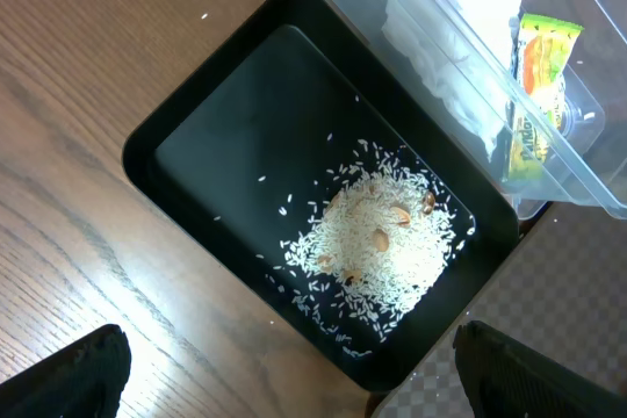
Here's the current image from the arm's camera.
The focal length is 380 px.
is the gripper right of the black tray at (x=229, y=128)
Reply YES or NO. YES.
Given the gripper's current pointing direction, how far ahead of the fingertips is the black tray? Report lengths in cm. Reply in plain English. About 22.7 cm, forward only.
